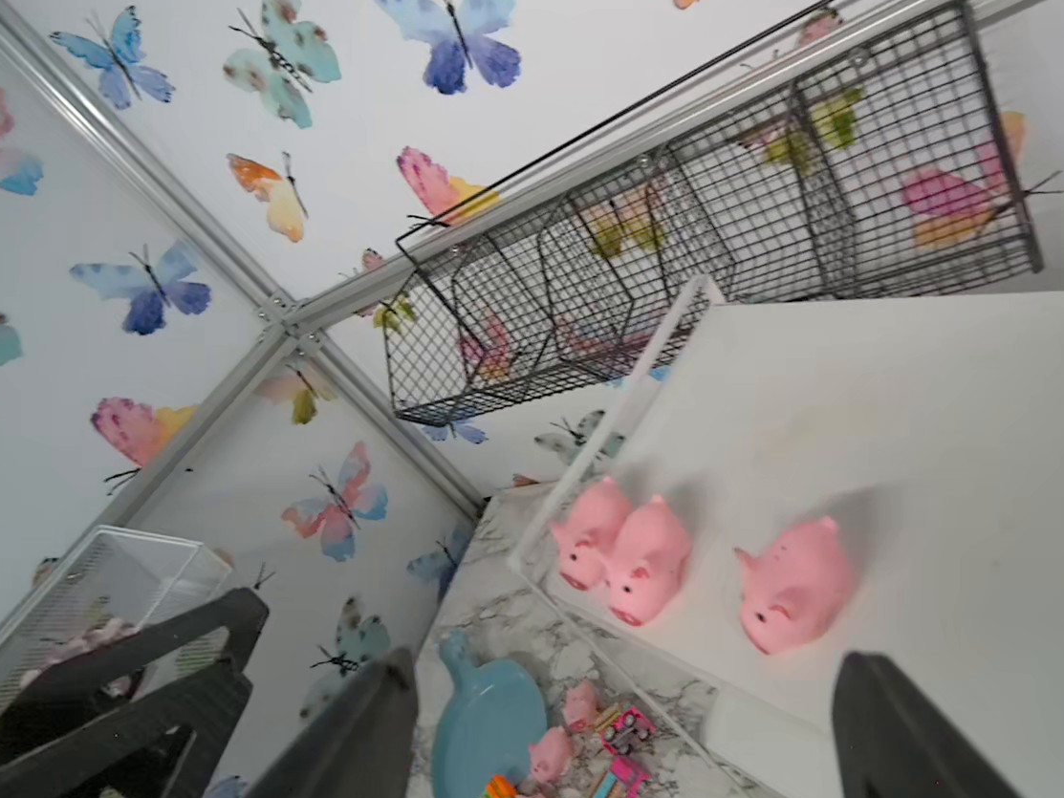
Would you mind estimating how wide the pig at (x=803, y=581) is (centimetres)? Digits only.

4.3

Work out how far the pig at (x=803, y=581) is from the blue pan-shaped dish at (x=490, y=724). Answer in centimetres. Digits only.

60.6

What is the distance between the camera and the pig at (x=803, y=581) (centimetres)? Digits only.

22.9

